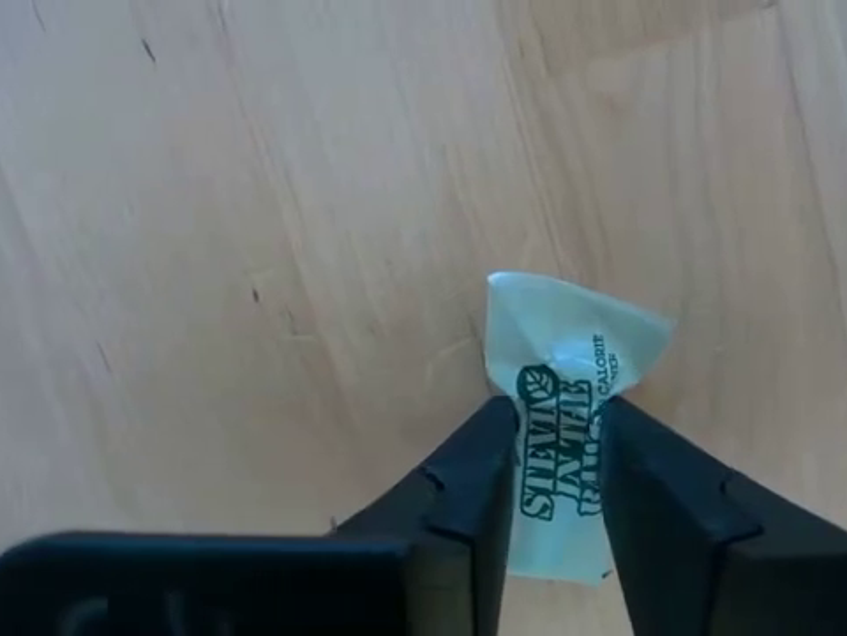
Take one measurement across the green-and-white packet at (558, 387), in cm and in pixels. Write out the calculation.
Physical size ≈ 5.1 cm
Opposite edges: (510, 571), (584, 289)
Apparent size = √((584 - 510)² + (571 - 289)²) = 292 px
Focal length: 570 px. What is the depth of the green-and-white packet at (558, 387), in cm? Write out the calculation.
Distance from the camera = focal length × physical size / apparent size = 570 × 5.1 / 292 = 10.0 cm
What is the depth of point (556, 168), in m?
0.089
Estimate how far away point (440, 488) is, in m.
0.069
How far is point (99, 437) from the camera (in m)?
0.097
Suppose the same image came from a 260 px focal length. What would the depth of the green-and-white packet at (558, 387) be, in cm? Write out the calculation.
Distance from the camera = focal length × physical size / apparent size = 260 × 5.1 / 292 = 4.5 cm
